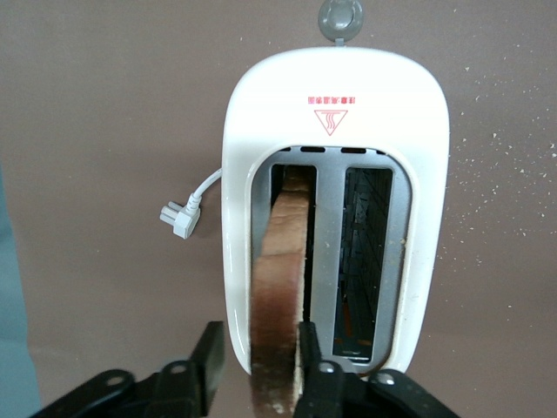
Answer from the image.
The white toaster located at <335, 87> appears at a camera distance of 6.6 inches.
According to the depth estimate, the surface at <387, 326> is 8.1 inches from the camera.
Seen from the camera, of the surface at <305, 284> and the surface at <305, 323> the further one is the surface at <305, 284>.
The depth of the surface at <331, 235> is 7.8 inches.
